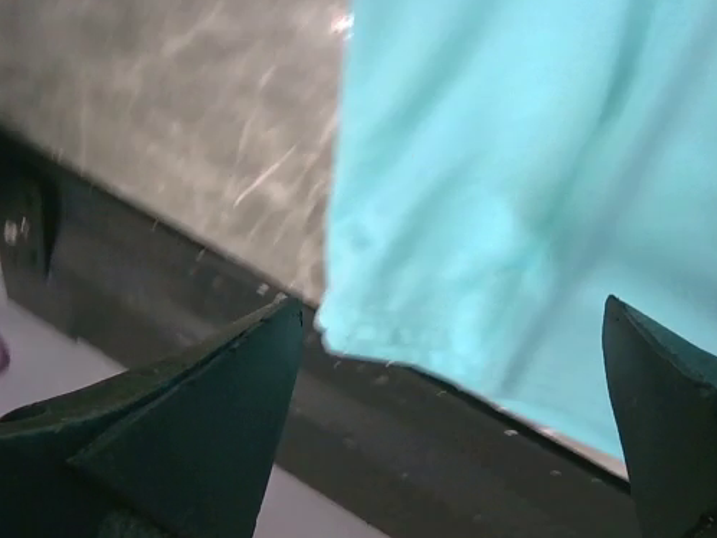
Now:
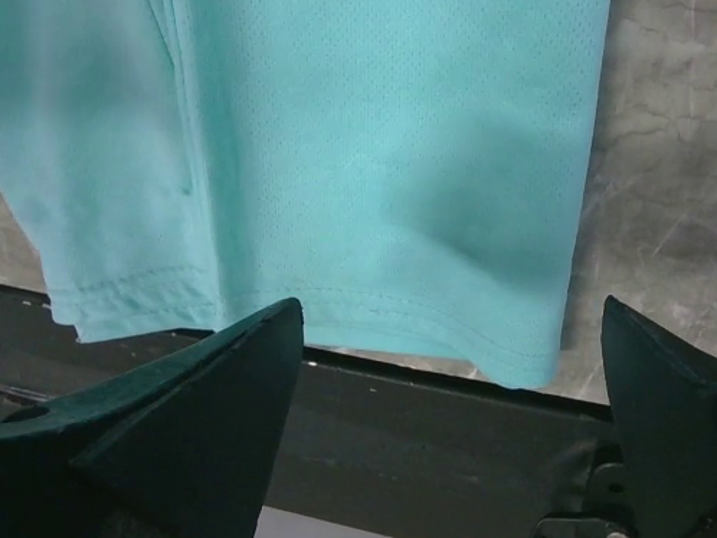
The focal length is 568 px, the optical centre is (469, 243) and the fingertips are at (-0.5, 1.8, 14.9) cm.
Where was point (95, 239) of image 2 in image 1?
[396, 278]
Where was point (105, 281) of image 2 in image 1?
[384, 310]
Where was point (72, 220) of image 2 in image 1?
[387, 257]
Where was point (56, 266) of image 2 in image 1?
[356, 286]
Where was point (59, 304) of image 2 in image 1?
[334, 313]
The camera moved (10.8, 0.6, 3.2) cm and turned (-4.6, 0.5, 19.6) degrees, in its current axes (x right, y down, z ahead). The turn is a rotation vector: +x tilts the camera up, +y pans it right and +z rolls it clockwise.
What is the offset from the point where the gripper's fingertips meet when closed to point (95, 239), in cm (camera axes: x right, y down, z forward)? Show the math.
Same point in image 1: (396, 278)
Lens distortion: small
Corrected for the turn = (396, 278) rotated by (4.6, -0.5, -19.6) degrees = (400, 256)
Parallax in x = 400 − 95 = 305 px
Pixels from centre = 400 − 469 = -69 px
Depth = (focal length × move right − pixels from centre × move ahead) / parallax = (568 × 10.8 − (-69) × 3.2) / 305 = (6134.4 − (-220.8)) / 305 = 6355.2 / 305 = 20.8 cm
Right of the camera ≈ -13.9 cm
Down from the camera ≈ -0.1 cm
Offset = (right, down, depth) − fingertips = (-13.9, -0.1, 20.8) − (-0.5, 1.8, 14.9) = (-13.4, -1.9, 5.9) cm
If I closed now, would that point be between the fingertips? no
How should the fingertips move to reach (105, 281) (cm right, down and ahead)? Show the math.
Same point in image 1: (384, 310)
Lens distortion: small
Corrected for the turn = (384, 310) rotated by (4.6, -0.5, -19.6) degrees = (399, 290)
Parallax in x = 399 − 105 = 294 px
Pixels from centre = 399 − 469 = -70 px
Depth = (focal length × move right − pixels from centre × move ahead) / parallax = (568 × 10.8 − (-70) × 3.2) / 294 = (6134.4 − (-224)) / 294 = 6358.4 / 294 = 21.6 cm
Right of the camera ≈ -14.0 cm
Down from the camera ≈ 1.5 cm
Offset = (right, down, depth) − fingertips = (-14.0, 1.5, 21.6) − (-0.5, 1.8, 14.9) = (-13.5, -0.3, 6.7) cm
If I closed now, would that point be between the fingertips? no
